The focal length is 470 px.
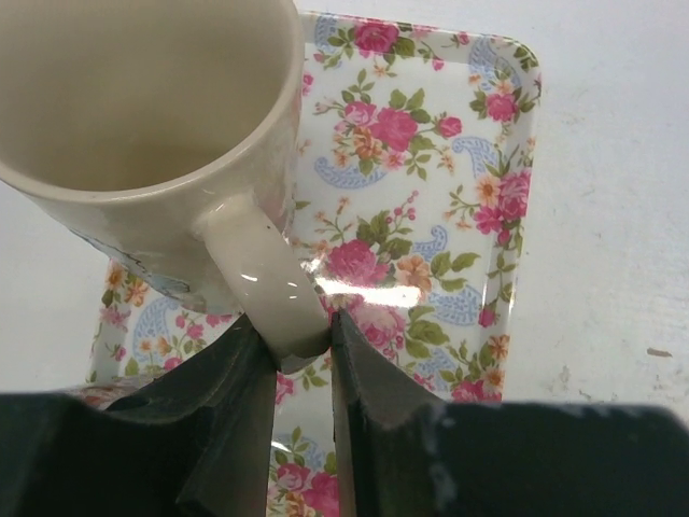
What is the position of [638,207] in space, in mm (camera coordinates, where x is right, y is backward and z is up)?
(161, -263, 28)

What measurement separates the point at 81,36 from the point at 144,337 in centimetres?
16.2

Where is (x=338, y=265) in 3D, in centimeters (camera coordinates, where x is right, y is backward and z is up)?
(-0.4, -25.7, -0.4)

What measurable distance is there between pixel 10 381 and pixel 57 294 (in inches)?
2.23

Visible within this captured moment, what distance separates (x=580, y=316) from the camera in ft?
0.843

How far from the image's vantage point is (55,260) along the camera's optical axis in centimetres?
26.1

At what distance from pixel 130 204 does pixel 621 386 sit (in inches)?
10.17

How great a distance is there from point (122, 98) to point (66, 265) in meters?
0.139

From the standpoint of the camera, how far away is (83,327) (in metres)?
0.256

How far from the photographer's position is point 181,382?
8.2 centimetres

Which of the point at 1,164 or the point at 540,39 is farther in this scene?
the point at 540,39

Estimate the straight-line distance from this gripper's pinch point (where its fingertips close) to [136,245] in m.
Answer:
0.054

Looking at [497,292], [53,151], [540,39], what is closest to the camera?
[53,151]

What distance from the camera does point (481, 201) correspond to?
10.29 inches

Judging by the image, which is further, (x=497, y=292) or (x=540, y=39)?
(x=540, y=39)

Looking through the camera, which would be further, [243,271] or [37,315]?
[37,315]

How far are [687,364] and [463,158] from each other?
0.527 ft

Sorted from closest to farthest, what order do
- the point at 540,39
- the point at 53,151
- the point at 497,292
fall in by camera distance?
the point at 53,151 < the point at 497,292 < the point at 540,39

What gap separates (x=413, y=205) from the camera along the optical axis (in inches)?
10.27

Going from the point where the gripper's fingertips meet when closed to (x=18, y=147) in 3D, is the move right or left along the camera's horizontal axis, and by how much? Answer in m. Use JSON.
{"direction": "left", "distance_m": 0.077}

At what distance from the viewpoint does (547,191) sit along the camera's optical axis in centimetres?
26.4

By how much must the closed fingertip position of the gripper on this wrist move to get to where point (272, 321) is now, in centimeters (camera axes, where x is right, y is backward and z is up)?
(-0.3, 3.8, 0.4)

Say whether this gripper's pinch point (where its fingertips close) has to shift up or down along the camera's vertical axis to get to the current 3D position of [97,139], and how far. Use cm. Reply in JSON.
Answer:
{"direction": "up", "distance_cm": 6.2}

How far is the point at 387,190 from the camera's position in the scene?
26.2cm

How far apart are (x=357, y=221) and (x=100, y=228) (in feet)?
0.525

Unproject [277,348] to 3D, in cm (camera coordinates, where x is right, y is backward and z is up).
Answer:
(-1.5, -10.4, -2.0)

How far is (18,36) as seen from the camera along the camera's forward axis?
0.127 m
